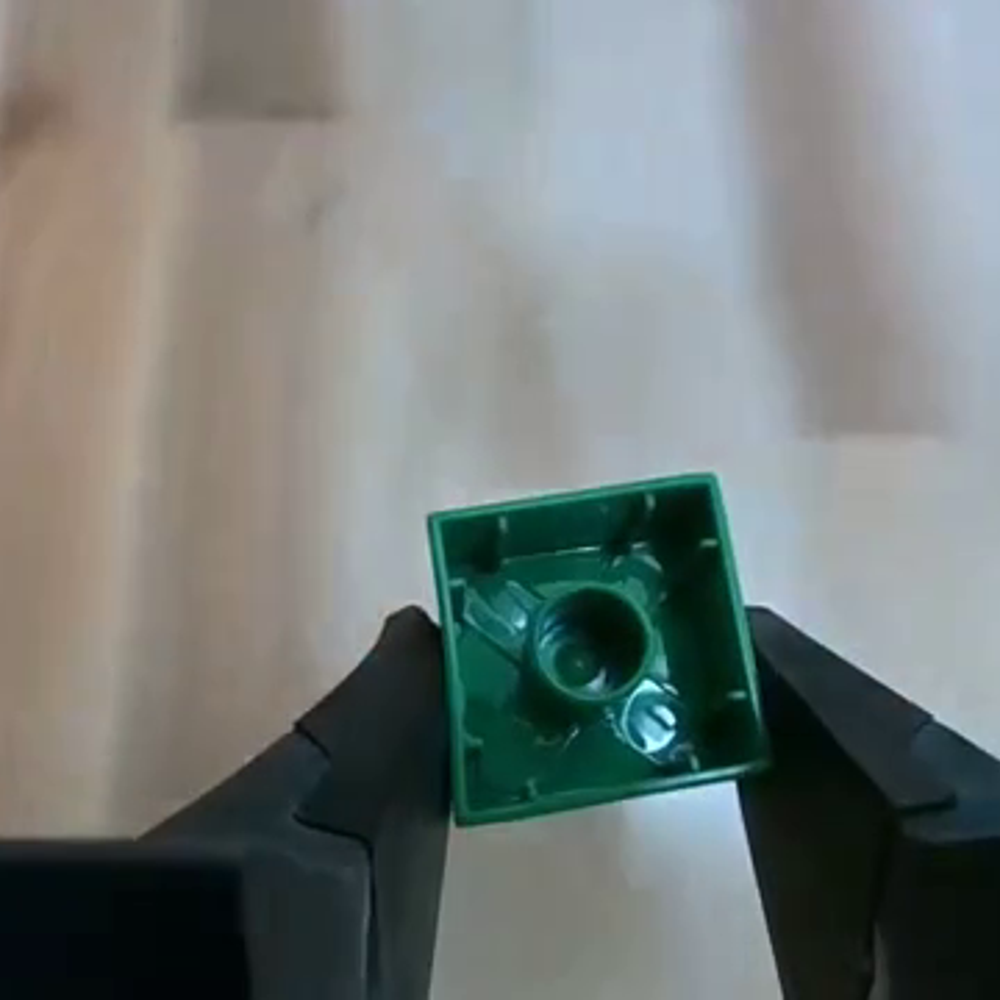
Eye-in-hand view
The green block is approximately 3.0 cm in width.
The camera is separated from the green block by 9.0 cm.
